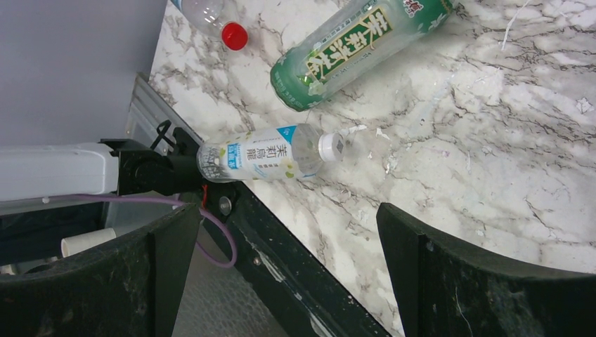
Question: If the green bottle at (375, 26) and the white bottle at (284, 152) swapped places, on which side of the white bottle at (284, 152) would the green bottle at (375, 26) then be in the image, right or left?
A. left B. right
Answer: A

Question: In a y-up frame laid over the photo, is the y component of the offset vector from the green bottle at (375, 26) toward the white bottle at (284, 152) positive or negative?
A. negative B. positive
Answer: A

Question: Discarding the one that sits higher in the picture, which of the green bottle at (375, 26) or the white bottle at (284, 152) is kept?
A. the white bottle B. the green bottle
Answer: A

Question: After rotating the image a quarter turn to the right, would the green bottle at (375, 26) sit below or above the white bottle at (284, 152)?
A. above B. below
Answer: B

